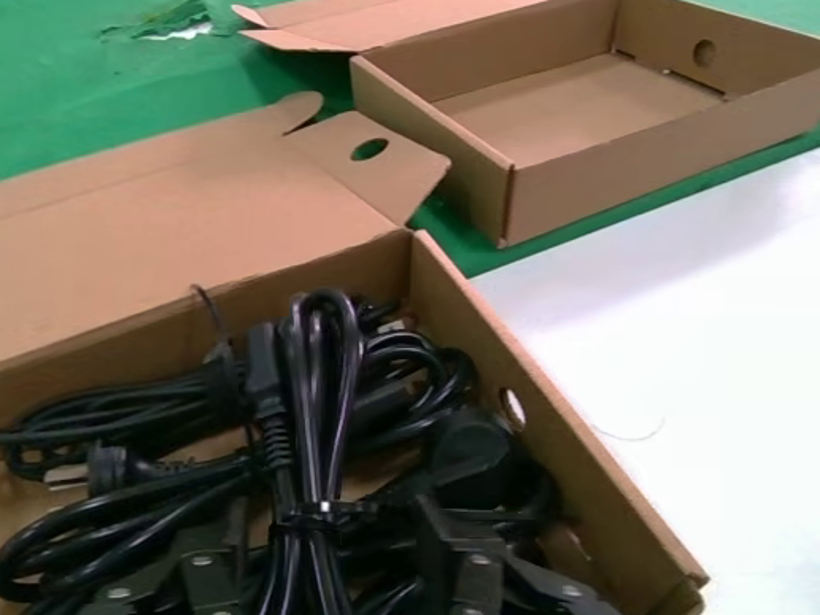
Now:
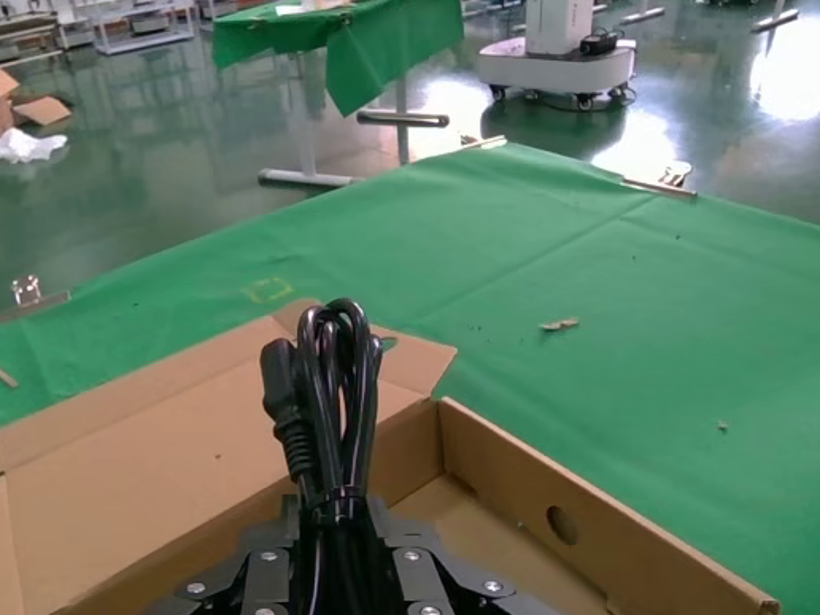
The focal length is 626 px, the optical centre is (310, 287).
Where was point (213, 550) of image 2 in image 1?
[466, 44]
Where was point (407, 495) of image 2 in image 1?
[583, 58]
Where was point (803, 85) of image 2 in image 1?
out of view
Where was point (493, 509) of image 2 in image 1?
[648, 65]
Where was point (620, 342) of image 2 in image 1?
[758, 2]
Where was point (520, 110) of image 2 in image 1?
out of view
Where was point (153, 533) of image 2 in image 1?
[428, 27]
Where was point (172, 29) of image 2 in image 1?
out of view
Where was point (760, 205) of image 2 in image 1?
out of view
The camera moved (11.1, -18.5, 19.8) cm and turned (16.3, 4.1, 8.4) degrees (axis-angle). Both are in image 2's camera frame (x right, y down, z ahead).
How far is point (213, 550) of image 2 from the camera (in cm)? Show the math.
Match in image 1: (466, 44)
Lens distortion: small
With the camera's turn undone = (466, 44) rotated by (-16.3, -4.1, -8.4) degrees = (389, 219)
Parallax in y = 219 − 550 = -331 px
Pixels from centre = 219 − 287 = -68 px
Depth = (focal length × move down − pixels from centre × move ahead) / parallax = (626 × (-18.5) − (-68) × 19.8) / (-331) = (-11581 − (-1346.4)) / (-331) = -10234.6 / (-331) = 30.9 cm
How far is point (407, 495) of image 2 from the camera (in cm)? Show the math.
Match in image 1: (583, 58)
Lens distortion: small
With the camera's turn undone = (583, 58) rotated by (-16.3, -4.1, -8.4) degrees = (495, 218)
Parallax in y = 218 − 495 = -277 px
Pixels from centre = 218 − 287 = -69 px
Depth = (focal length × move down − pixels from centre × move ahead) / parallax = (626 × (-18.5) − (-69) × 19.8) / (-277) = (-11581 − (-1366.2)) / (-277) = -10214.8 / (-277) = 36.9 cm
